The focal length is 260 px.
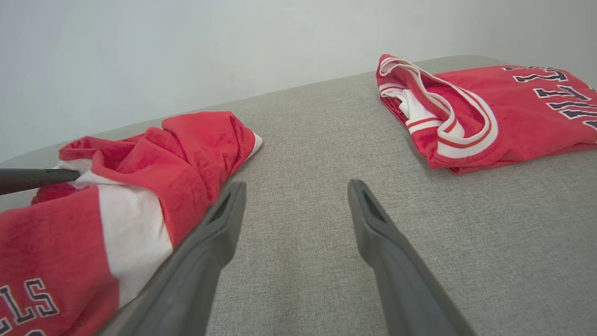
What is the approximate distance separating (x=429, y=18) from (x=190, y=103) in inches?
24.07

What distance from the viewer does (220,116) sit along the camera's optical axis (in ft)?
0.878

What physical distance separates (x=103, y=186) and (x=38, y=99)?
0.728 meters

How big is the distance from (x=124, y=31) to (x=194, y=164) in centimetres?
55.3

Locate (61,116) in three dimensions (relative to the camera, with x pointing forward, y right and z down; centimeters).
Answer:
(67.4, -62.3, -13.5)

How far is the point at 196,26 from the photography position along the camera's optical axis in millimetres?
580

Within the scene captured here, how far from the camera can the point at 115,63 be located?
0.612m

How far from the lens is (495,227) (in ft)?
0.549

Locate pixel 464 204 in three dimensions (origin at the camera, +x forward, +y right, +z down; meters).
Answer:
(0.185, 0.124, 0.027)

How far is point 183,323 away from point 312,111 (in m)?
0.308

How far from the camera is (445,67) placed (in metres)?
0.431

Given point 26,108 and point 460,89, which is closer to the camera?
point 460,89

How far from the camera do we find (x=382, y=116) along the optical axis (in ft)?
0.964

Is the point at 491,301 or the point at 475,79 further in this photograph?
the point at 475,79

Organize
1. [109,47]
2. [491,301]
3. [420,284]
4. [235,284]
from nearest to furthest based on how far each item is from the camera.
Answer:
[420,284] < [491,301] < [235,284] < [109,47]

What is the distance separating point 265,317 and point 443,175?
0.175 metres

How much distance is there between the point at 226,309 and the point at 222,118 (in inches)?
7.08

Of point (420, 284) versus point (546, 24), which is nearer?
point (420, 284)

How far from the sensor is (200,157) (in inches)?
8.95

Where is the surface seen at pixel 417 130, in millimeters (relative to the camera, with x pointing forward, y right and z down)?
(229, 108, -34)

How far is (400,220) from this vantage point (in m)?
0.185

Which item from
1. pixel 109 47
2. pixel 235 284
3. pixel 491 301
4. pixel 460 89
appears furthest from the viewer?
pixel 109 47

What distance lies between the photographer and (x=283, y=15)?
575mm
